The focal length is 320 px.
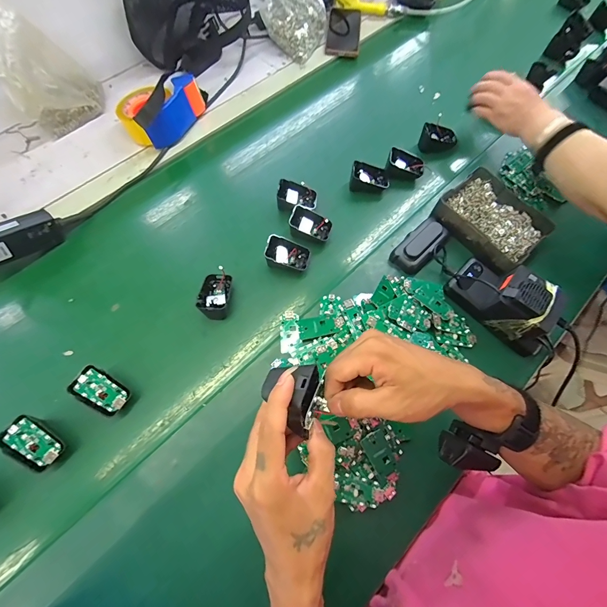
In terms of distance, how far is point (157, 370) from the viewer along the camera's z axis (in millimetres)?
466

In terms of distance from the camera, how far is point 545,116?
51.9cm

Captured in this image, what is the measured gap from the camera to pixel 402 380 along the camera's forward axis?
0.25 m

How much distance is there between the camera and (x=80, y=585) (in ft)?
1.16

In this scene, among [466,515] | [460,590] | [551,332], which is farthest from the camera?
[551,332]

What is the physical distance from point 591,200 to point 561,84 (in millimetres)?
504

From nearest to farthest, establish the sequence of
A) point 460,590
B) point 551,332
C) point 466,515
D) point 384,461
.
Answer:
point 460,590 < point 466,515 < point 384,461 < point 551,332

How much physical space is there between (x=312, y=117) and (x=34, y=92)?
493 mm

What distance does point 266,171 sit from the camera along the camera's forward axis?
600 millimetres

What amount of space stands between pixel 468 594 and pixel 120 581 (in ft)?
1.19

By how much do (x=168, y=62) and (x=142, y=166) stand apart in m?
0.29

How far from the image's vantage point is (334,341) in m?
0.44

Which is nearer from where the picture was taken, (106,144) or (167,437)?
(167,437)

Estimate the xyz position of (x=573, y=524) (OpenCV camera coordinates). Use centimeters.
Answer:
(21.2, 17.4, 25.0)

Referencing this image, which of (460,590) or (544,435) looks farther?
(544,435)

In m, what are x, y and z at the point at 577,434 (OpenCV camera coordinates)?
(0.269, 0.128, 0.312)

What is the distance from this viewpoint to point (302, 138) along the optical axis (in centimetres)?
63.6

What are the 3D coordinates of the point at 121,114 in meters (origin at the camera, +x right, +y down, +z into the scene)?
(-0.331, -0.344, 0.578)

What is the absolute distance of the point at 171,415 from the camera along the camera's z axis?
43.3 centimetres

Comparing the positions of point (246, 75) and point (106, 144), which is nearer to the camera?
point (106, 144)

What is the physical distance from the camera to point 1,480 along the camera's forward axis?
400 millimetres

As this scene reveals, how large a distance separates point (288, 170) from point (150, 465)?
52.3cm

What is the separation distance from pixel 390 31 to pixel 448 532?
1052 millimetres
